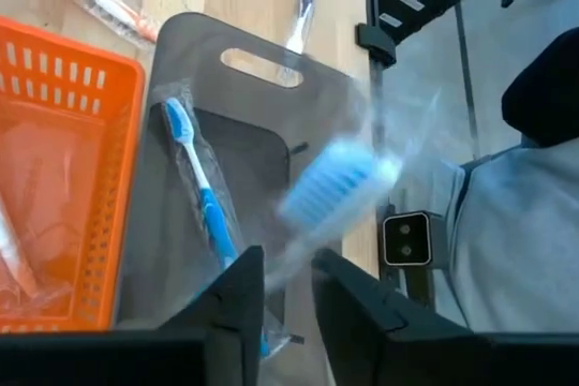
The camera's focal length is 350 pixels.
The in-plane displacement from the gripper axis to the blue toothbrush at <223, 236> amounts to 3.0 cm to the left and 4.8 cm down.
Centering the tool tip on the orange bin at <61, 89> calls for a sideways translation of 12.0 cm to the left.
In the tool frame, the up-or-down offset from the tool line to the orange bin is 4.6 cm up.
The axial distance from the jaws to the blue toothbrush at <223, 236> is 11.1 cm.
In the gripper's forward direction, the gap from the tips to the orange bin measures 10.8 cm.
